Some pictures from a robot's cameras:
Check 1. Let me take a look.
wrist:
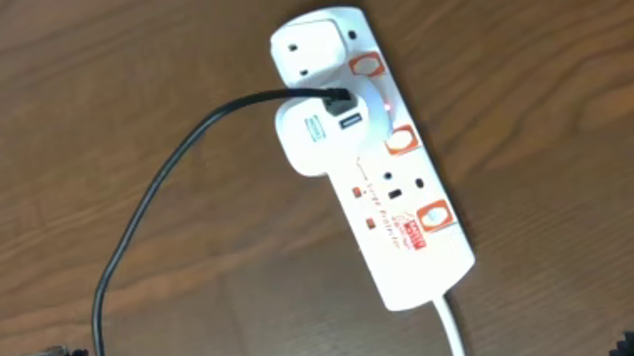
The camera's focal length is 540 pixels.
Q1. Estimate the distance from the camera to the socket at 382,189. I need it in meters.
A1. approx. 0.353 m

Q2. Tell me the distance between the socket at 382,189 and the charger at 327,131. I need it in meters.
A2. approx. 0.056 m

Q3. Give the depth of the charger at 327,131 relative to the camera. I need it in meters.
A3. approx. 0.331 m

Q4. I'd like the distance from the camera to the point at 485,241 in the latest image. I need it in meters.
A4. approx. 0.362 m

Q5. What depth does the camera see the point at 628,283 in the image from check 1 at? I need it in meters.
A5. approx. 0.344 m

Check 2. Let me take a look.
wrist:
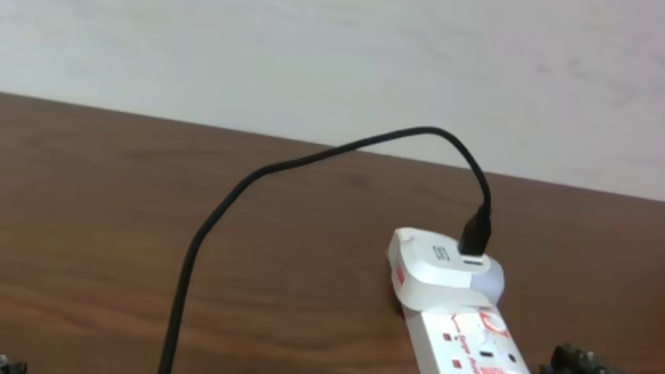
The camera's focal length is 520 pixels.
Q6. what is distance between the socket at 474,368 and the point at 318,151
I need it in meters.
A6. approx. 0.342 m

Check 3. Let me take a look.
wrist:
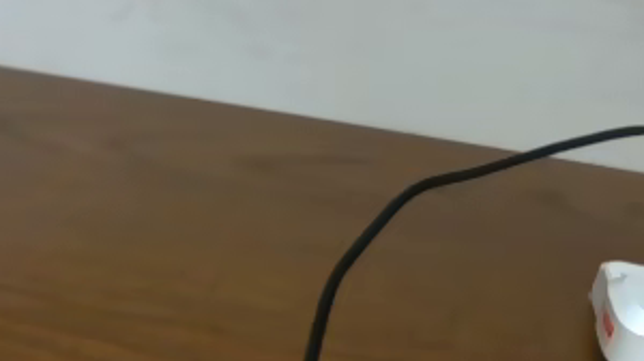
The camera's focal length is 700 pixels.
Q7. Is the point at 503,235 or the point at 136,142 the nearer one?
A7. the point at 503,235

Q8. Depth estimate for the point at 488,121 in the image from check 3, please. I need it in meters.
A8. approx. 0.606 m

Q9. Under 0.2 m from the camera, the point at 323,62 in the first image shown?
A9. no

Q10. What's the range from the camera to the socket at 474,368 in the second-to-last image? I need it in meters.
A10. approx. 0.312 m

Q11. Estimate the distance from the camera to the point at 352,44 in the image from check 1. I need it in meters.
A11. approx. 0.361 m

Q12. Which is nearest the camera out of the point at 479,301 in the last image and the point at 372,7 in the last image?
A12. the point at 479,301 in the last image

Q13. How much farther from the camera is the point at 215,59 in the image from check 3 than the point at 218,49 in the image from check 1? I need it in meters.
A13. 0.223 m

